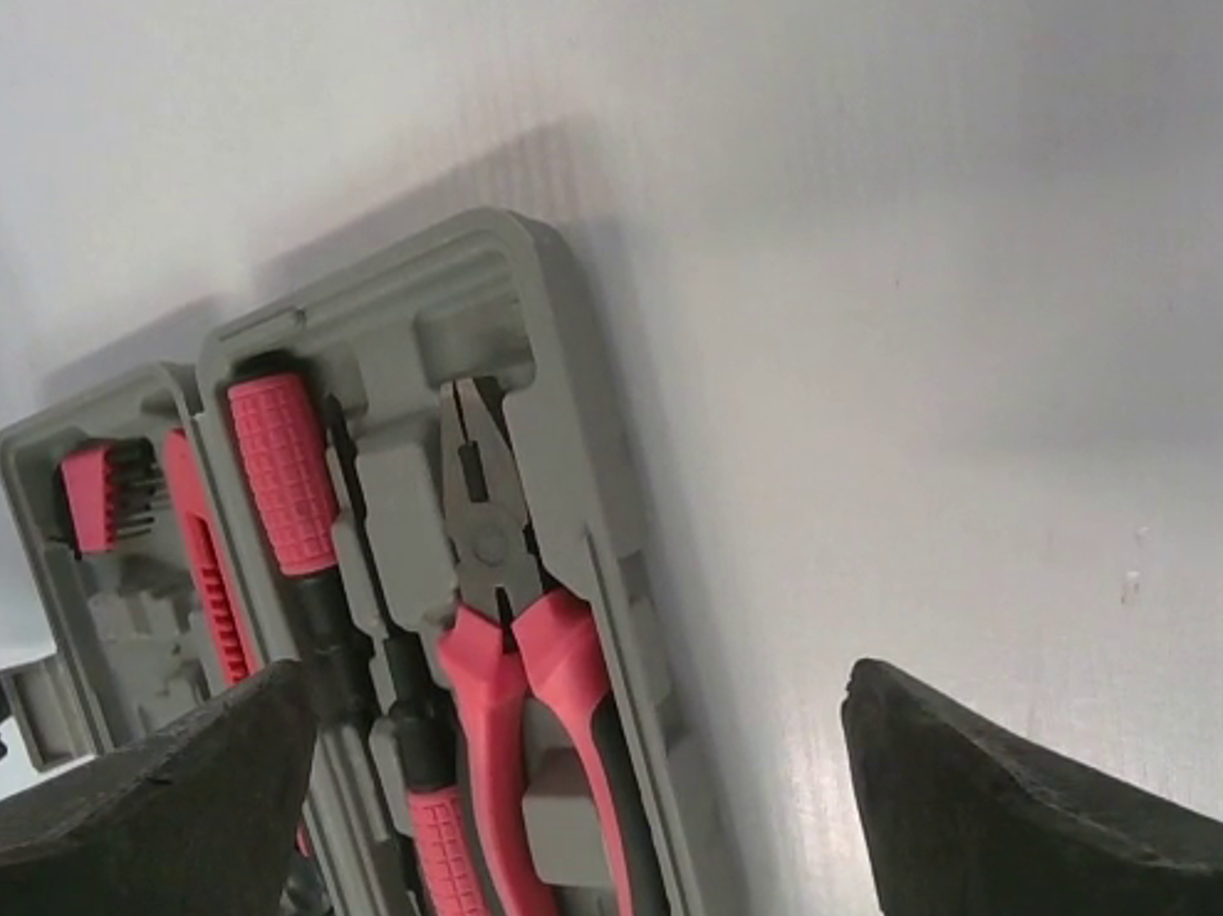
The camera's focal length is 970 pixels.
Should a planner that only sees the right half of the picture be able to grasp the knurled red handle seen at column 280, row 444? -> no
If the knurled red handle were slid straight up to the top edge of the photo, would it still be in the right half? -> no
